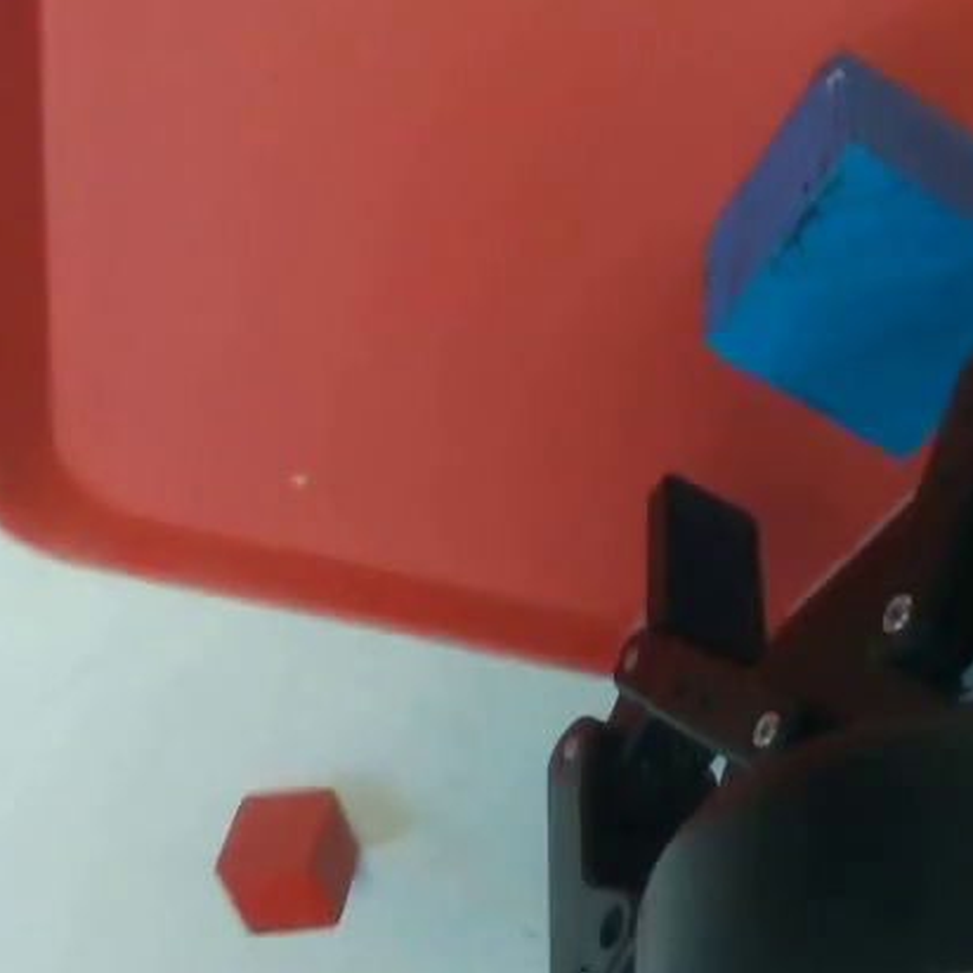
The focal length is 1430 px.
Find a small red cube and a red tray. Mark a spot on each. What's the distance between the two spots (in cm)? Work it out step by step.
Small red cube: at (289, 856), depth ≈ 41.4 cm
Red tray: at (324, 201), depth ≈ 31.3 cm
Offset across the image ≈ 16.9 cm
Depth offset = 41.4 − 31.3 = 10.1 cm
Straight-line distance = √(offset across the image² + depth offset²) = √(16.9² + 10.1²) = 19.7 cm
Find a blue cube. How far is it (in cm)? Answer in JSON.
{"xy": [863, 284], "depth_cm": 24.2}
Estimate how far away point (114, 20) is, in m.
0.291
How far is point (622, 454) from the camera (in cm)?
34.9
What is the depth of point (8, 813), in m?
0.445
